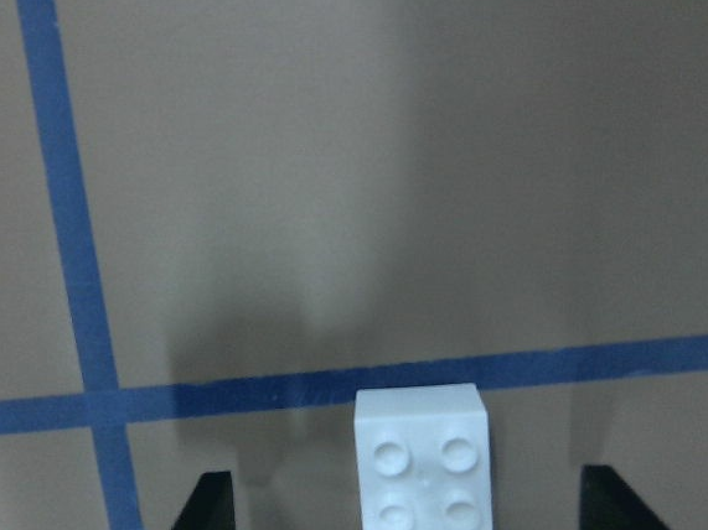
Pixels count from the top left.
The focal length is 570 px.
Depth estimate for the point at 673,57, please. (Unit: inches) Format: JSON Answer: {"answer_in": 5.7}
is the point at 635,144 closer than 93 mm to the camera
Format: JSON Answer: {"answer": false}
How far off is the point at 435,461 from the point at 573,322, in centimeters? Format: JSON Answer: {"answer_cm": 5.3}
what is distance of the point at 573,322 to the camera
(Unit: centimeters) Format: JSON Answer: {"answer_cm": 15.3}
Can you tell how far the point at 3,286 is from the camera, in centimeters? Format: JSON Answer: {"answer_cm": 15.8}
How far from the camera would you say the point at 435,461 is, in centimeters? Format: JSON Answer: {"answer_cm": 13.8}
